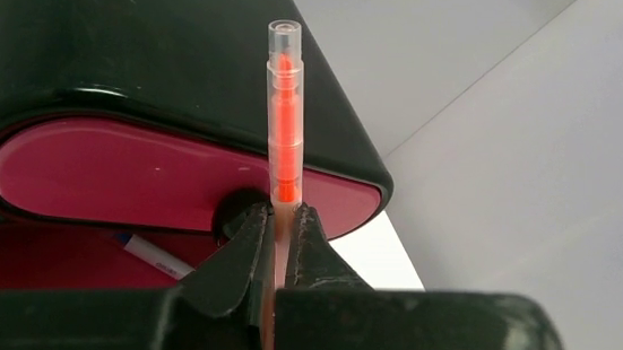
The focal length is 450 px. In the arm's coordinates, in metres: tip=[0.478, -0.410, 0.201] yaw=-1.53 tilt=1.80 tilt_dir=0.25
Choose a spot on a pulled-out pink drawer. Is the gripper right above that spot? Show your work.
Pulled-out pink drawer: at (53, 257)
Where the gripper would land: (287, 215)
Error right in the image ≈ -0.051 m
Error up in the image ≈ 0.010 m (as if seen from straight overhead; perspective puts the point's pixel below the landing spot)
Image right, in the arm's axes = (cos(yaw), sin(yaw)) = (cos(-1.53), sin(-1.53)) = (0.041, -0.999)
Image up, in the arm's axes = (-sin(yaw), cos(yaw)) = (0.999, 0.041)
Move = error right · image right + error up · image up = -0.051 · (0.041, -0.999) + 0.010 · (0.999, 0.041) = (0.008, 0.051) m
Goal = tip + move = (0.478, -0.410) + (0.008, 0.051) = (0.486, -0.359) m
Distance to move = √(0.008² + 0.051²) = 0.052 m
Lined up (within 0.02 m)? 0.052 ≥ 0.02, so no
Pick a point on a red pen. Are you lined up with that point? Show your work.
Red pen: at (284, 116)
Where the gripper would land: (287, 215)
Error right in the image ≈ -0.026 m
Error up in the image ≈ -0.006 m (as if seen from straight overhead; perspective puts the point's pixel above the landing spot)
Image right, in the arm's axes = (cos(yaw), sin(yaw)) = (cos(-1.53), sin(-1.53)) = (0.041, -0.999)
Image up, in the arm's axes = (-sin(yaw), cos(yaw)) = (0.999, 0.041)
Move = error right · image right + error up · image up = -0.026 · (0.041, -0.999) + (-0.006) · (0.999, 0.041) = (-0.007, 0.026) m
Goal = tip + move = (0.478, -0.410) + (-0.007, 0.026) = (0.471, -0.384) m
Distance to move = √((-0.007)² + 0.026²) = 0.027 m
Lined up (within 0.02 m)? 0.027 ≥ 0.02, so no
